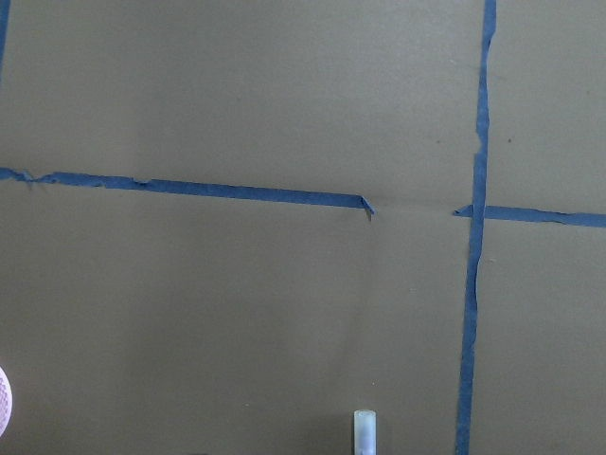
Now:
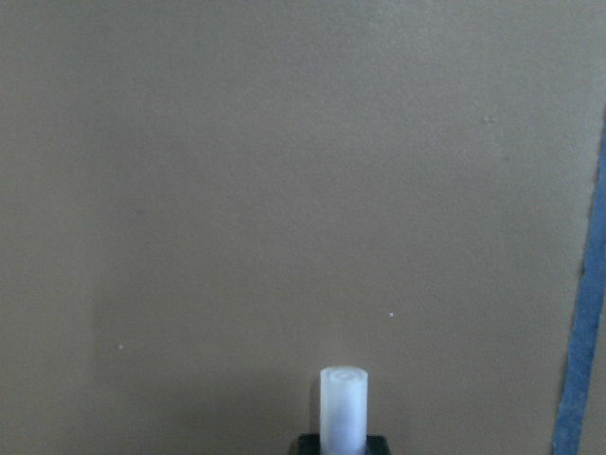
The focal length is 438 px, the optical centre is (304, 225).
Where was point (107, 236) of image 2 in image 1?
[239, 352]
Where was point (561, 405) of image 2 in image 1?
[459, 424]
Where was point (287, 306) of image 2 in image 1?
[324, 381]
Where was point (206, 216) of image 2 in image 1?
[284, 340]
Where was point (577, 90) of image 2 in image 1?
[452, 273]
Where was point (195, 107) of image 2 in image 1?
[277, 290]
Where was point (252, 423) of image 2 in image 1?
[310, 440]
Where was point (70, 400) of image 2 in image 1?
[223, 432]
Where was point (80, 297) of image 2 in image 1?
[227, 381]
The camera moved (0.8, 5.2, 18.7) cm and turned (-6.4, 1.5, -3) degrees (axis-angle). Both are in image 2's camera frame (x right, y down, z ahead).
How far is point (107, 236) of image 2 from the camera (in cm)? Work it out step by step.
In image 1: (239, 352)
Lens distortion: small
With the camera's turn undone = (239, 352) rotated by (6.4, -1.5, 3) degrees = (224, 297)
Shift in x = 224 - 107 = 117 px
Pixels from centre = 224 - 304 = -80 px
Depth = (focal length × move right - pixels from centre × move ahead) / shift = (438 × 0.8 - (-80) × 18.7) / 117 = (350.4 - (-1496)) / 117 = 1846.4 / 117 = 15.8 cm
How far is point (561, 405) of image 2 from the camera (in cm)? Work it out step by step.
In image 1: (459, 424)
Lens distortion: small
With the camera's turn undone = (459, 424) rotated by (6.4, -1.5, 3) degrees = (431, 373)
Shift in x = 431 - 561 = -130 px
Pixels from centre = 431 - 304 = 127 px
Depth = (focal length × move right - pixels from centre × move ahead) / shift = (438 × 0.8 - 127 × 18.7) / (-130) = (350.4 - 2374.9) / (-130) = -2024.5 / (-130) = 15.6 cm
